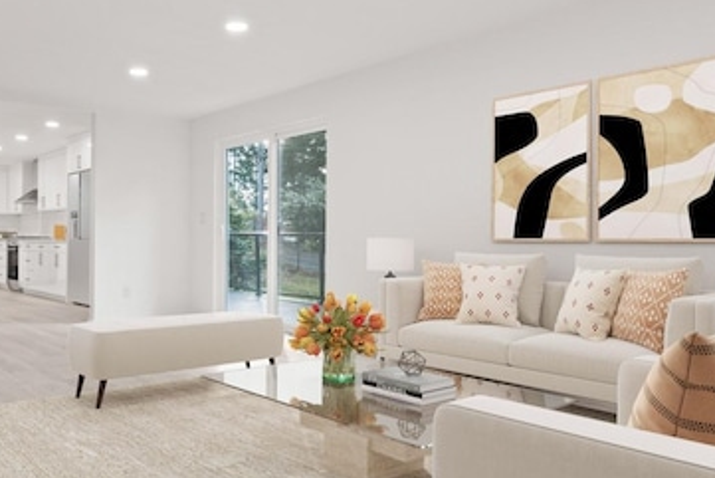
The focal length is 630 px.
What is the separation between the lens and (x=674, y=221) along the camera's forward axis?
3827 millimetres

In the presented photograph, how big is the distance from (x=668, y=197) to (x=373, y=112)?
2.41 meters

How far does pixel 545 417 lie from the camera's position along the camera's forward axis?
119 cm

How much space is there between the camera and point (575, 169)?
4229mm

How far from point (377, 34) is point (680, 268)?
8.12 ft

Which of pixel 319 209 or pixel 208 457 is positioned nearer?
pixel 208 457

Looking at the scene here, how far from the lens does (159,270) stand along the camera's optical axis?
730 centimetres

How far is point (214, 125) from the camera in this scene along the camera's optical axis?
7227 millimetres

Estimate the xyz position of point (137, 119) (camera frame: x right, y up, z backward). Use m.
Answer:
(-2.59, 1.40, -7.12)

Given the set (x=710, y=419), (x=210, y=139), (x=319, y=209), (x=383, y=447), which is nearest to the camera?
(x=710, y=419)

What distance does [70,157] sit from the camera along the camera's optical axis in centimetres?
882

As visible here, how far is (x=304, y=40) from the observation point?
470 centimetres

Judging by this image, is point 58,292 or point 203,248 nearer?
point 203,248

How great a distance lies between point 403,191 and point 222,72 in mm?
1934

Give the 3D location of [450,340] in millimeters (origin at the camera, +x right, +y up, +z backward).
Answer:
(531, -599, -3864)

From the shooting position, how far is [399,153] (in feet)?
17.1

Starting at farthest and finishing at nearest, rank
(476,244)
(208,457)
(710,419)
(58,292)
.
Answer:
(58,292)
(476,244)
(208,457)
(710,419)

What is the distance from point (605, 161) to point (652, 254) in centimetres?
62

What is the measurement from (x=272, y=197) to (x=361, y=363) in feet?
11.0

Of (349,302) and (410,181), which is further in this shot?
(410,181)

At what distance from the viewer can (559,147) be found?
428 centimetres

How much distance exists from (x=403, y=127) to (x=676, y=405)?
4161 mm

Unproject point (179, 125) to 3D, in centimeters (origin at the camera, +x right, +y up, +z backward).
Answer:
(-220, 138, -751)
